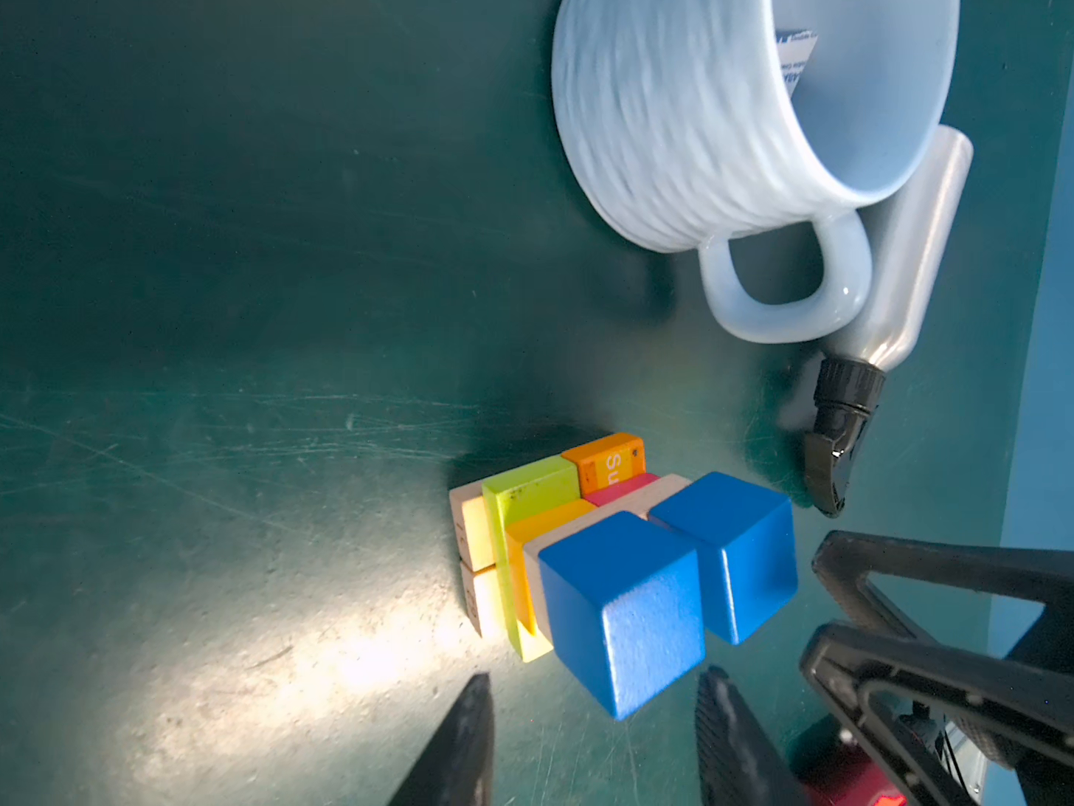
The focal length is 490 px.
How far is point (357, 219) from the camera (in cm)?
14.6
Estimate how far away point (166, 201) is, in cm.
12.3
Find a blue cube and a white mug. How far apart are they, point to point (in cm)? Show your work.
Blue cube: at (617, 573), depth ≈ 12.1 cm
White mug: at (705, 162), depth ≈ 13.7 cm
Difference in the image plane ≈ 10.4 cm
Depth difference = 13.7 - 12.1 = 1.6 cm
Total distance = √(difference in the image plane² + depth difference²) = √(10.4² + 1.6²) = 10.5 cm
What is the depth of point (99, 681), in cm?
13.0
